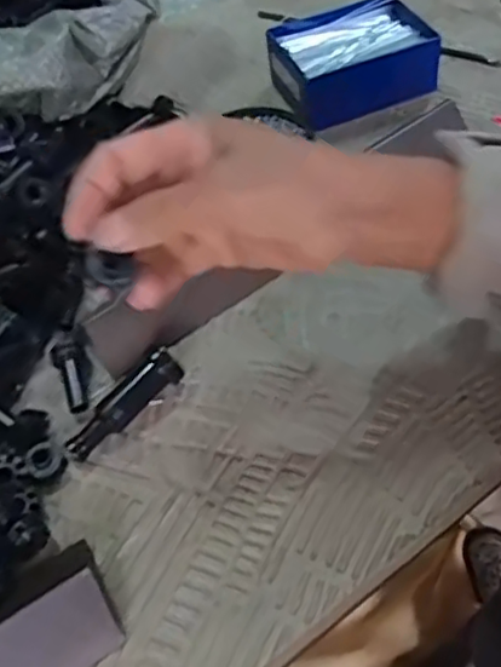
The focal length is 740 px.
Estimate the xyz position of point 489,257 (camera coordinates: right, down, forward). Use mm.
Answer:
(101, -32, 306)

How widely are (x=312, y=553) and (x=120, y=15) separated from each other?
1.213 feet

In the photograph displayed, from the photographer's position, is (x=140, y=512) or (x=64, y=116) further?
(x=64, y=116)

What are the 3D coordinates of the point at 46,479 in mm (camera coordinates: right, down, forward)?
(-97, 68, 382)

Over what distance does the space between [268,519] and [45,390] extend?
0.141 meters

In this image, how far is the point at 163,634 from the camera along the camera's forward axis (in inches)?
13.16

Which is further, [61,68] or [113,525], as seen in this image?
[61,68]

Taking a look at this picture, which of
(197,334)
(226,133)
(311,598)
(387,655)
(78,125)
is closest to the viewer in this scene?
(226,133)

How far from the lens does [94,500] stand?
37.5 centimetres

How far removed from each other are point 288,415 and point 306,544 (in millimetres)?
65

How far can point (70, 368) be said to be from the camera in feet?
1.327

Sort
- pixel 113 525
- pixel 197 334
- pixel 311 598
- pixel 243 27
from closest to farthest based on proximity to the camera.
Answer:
pixel 311 598 → pixel 113 525 → pixel 197 334 → pixel 243 27

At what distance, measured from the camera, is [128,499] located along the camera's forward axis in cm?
37.4

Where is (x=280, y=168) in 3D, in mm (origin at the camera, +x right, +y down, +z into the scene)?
(12, -65, 290)

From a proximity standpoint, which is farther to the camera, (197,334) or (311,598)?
(197,334)

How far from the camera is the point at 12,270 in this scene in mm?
412

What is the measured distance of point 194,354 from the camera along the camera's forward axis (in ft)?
1.374

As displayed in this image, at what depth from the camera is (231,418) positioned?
1.285ft

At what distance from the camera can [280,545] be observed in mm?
350

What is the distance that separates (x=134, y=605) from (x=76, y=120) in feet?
1.033

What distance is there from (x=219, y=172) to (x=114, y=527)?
176 mm

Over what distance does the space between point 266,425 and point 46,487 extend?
10.9 cm

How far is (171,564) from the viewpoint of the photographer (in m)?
0.351
